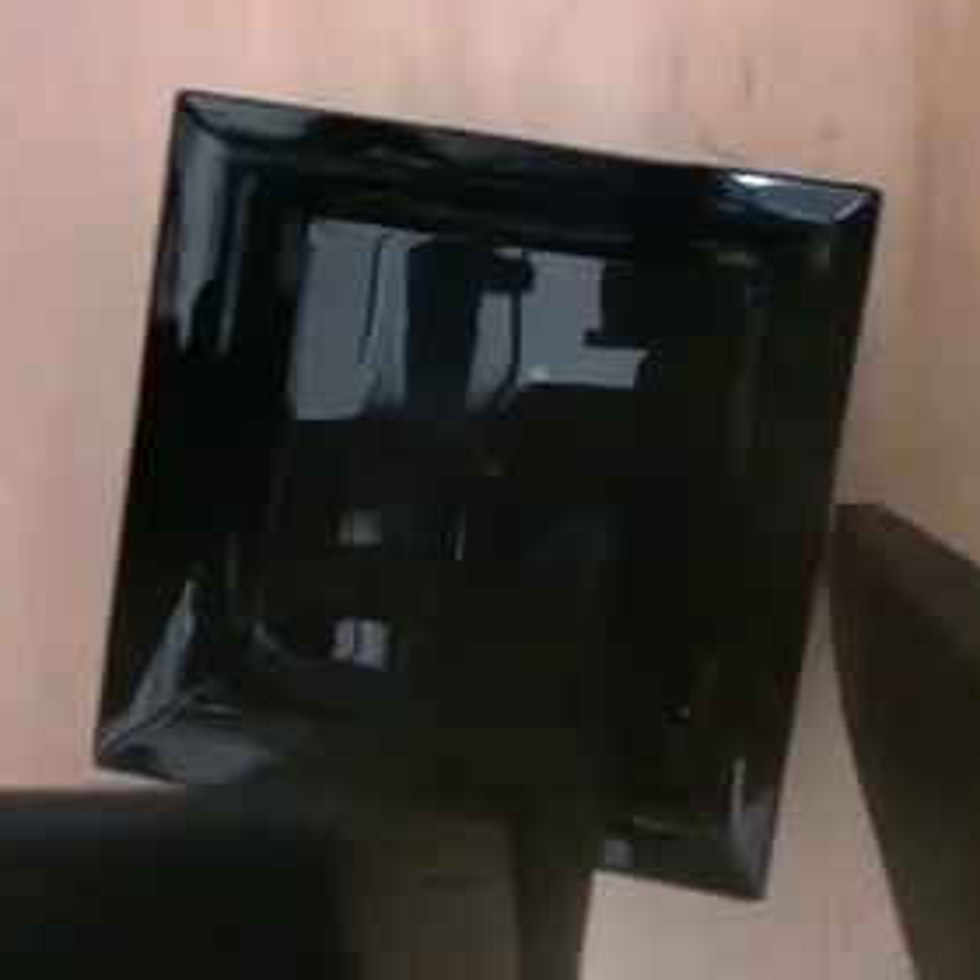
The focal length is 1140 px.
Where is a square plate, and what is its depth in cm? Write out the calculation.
Pixel: (477, 477)
Edges: (134, 432), (825, 546)
Span in the image = sqrt((825 - 134)^2 + (546 - 432)^2) = 700 px
Actual span: about 6.6 cm
Depth = focal length * actual span / span in the image = 1140 * 6.6 / 700 = 10.7 cm
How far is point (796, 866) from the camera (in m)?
0.114
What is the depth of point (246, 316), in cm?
10.5
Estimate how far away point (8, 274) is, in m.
0.120
